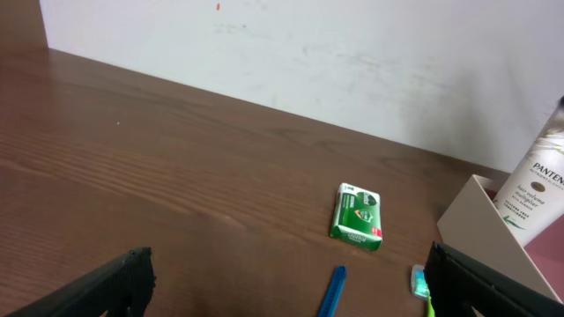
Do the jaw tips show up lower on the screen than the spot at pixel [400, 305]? no
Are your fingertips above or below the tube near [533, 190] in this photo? below
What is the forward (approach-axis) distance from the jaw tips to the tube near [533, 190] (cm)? approx. 17.8 cm
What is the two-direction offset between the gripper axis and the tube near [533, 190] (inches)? right 10.1 in and down 3.4 in
